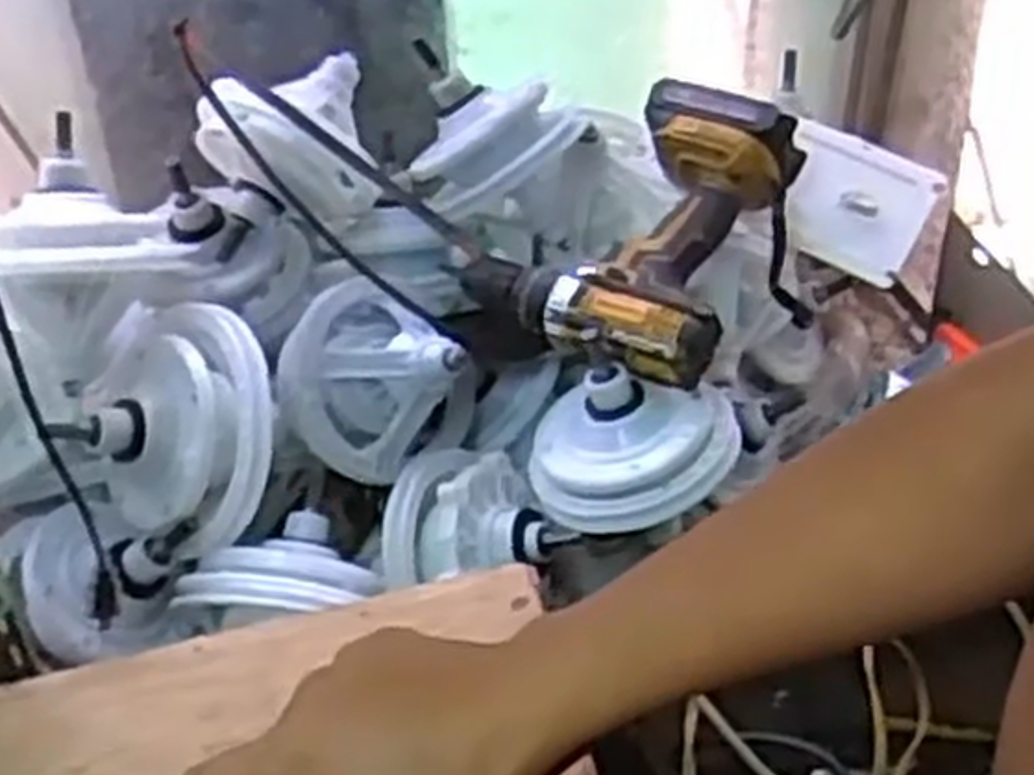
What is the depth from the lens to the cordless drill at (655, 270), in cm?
101.1
